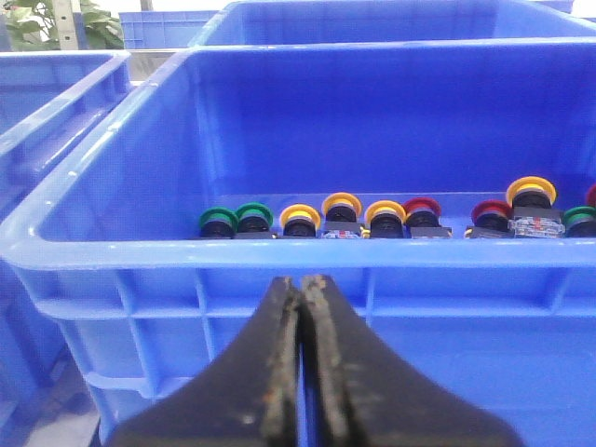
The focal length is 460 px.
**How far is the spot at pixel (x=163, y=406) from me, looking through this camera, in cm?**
6.3 cm.

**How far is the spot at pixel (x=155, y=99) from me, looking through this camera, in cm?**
32.7 cm.

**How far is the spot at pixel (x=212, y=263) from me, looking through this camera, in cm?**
15.8 cm.

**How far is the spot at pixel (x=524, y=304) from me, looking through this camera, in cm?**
17.5 cm.

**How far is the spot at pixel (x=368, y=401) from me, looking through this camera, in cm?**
6.5 cm.

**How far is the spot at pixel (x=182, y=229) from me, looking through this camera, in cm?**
39.1 cm.

